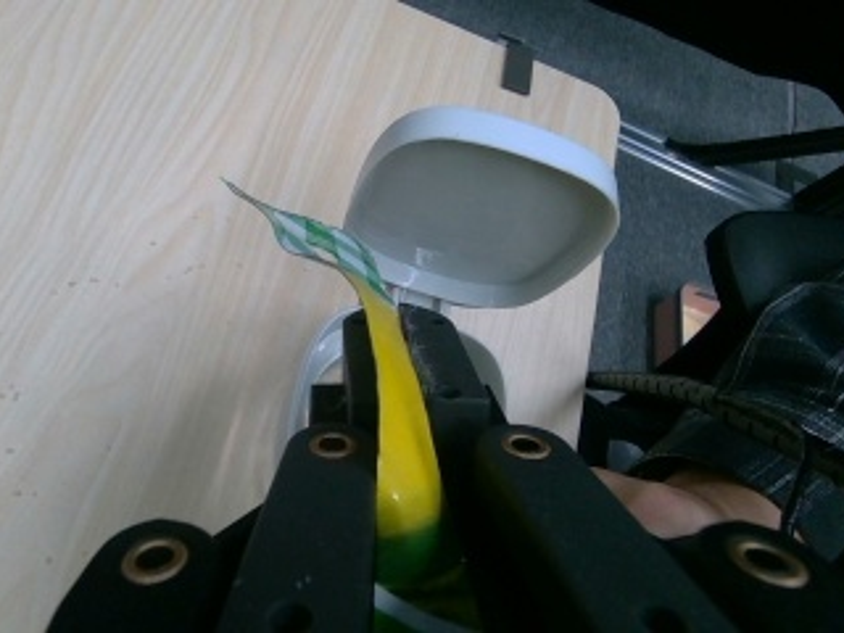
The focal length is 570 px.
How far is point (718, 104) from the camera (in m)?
1.44
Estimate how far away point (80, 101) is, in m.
0.33
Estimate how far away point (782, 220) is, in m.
0.38
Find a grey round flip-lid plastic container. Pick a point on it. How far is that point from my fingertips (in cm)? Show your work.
Where the fingertips would meet: pixel (392, 354), depth ≈ 11.4 cm
Grey round flip-lid plastic container: pixel (483, 209), depth ≈ 17.5 cm
Ahead = object depth - fingertip depth = 17.5 - 11.4 = 6.1 cm
Right of the fingertips ≈ 3.3 cm
Down from the fingertips ≈ -4.0 cm
Straight-line distance = √(ahead² + right² + down²) = √(6.1² + 3.3² + (-4.0)²) = 8.0 cm
